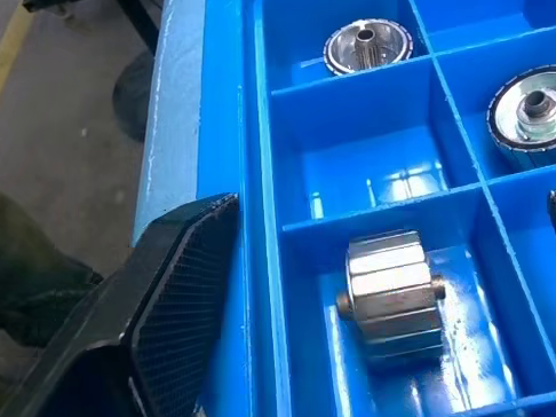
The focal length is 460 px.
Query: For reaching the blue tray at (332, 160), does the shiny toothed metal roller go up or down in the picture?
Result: Up
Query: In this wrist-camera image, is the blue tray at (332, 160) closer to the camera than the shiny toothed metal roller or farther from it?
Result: Farther
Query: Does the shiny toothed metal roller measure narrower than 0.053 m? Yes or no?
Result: Yes
